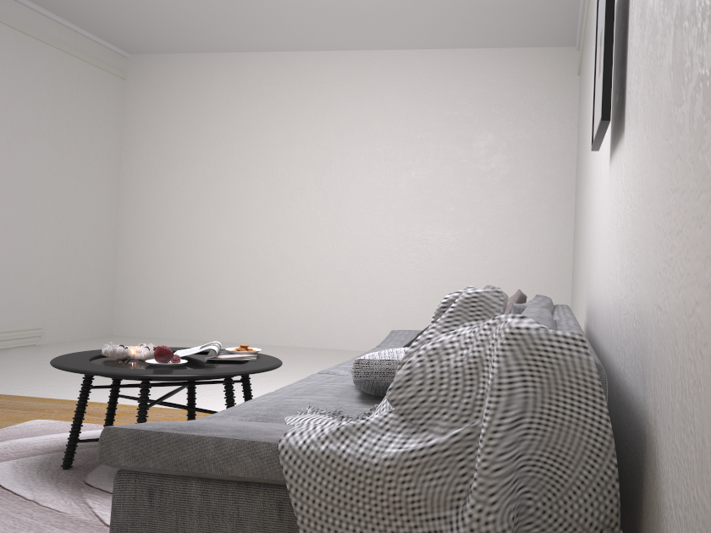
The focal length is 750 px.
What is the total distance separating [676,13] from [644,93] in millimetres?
457

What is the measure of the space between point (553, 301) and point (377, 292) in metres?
1.83

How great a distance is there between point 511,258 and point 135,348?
16.2 ft

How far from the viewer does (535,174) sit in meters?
7.54

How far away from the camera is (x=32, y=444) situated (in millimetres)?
3484

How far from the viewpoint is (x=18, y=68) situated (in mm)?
7077

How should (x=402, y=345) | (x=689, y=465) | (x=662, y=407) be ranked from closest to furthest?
(x=689, y=465) < (x=662, y=407) < (x=402, y=345)

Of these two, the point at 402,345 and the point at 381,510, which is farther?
the point at 402,345

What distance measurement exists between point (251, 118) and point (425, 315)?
2.89 meters

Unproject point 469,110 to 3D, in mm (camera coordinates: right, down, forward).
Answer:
(1183, -1624, 7723)

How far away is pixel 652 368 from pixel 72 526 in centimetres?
190

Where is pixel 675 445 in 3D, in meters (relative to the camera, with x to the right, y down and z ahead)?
(0.49, 0.28, 1.13)

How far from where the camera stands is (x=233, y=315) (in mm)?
8368

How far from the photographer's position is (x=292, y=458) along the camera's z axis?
5.10 feet

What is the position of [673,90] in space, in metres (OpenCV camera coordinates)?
(0.56, -0.31, 1.27)

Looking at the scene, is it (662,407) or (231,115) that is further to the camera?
(231,115)

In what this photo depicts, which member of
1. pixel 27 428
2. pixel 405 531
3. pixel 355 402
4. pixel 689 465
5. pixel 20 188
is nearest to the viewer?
pixel 689 465

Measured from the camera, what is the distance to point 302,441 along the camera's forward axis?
1580mm

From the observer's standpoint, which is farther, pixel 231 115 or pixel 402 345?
pixel 231 115

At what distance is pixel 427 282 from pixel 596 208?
4.32 meters

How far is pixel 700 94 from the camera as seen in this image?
1026 mm

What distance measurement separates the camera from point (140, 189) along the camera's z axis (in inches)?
342

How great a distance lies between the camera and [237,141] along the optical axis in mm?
8382
